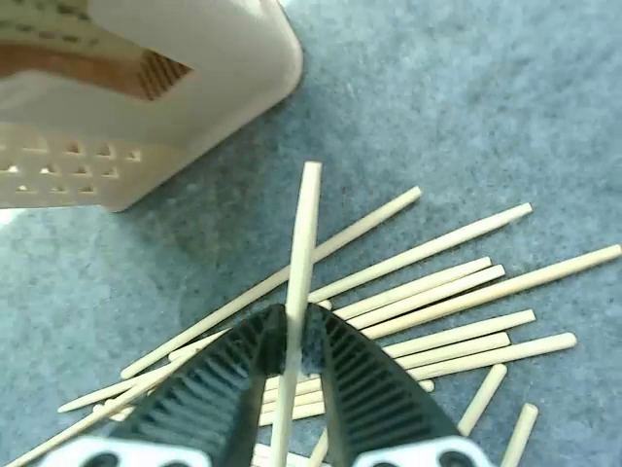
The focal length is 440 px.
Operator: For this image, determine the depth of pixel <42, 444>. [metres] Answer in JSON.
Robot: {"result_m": 0.279}
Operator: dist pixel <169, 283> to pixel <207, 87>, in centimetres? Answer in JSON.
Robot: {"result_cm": 11.3}
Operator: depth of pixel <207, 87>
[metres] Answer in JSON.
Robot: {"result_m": 0.171}
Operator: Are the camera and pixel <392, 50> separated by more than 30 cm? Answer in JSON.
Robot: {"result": false}
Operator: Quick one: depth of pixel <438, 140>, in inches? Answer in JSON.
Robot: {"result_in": 7.3}
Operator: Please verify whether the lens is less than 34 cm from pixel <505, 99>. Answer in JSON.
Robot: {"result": true}
